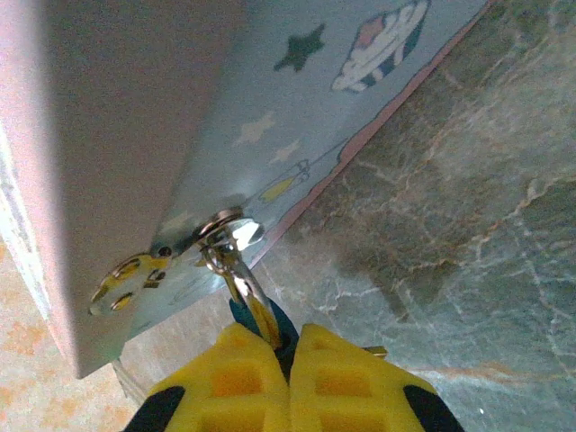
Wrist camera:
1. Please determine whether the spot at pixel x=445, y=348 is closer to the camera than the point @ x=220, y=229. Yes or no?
No
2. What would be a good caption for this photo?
A yellow-fingered gripper reaches toward shiny hardware on a pastel box decorated with cartoons.
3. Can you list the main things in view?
Yellow gripper fingers, a pastel decorated box, shiny round hardware, a grey marbled surface
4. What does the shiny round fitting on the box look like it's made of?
Polished metal
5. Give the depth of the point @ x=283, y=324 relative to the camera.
3.4 in
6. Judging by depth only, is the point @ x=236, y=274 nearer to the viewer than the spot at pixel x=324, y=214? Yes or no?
Yes
